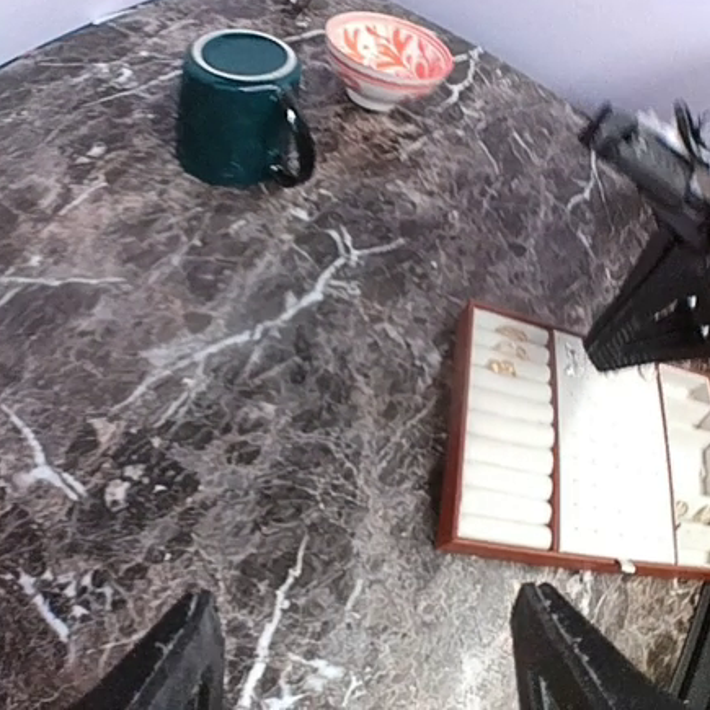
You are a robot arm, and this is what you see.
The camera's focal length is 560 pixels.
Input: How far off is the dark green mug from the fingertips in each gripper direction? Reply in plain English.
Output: Approximately 79 mm left, 62 mm up and 305 mm forward.
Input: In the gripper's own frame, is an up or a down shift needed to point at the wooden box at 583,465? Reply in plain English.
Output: To aim directly at the wooden box at 583,465, the end effector must shift, in its own frame, down.
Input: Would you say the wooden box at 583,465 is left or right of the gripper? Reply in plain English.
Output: I'm going with right.
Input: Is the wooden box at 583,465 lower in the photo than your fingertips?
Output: No.
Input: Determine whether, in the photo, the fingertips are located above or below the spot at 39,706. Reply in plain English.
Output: In the photo, the fingertips are above the spot at 39,706.
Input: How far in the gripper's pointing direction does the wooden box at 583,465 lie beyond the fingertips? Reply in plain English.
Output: About 181 mm, forward only.
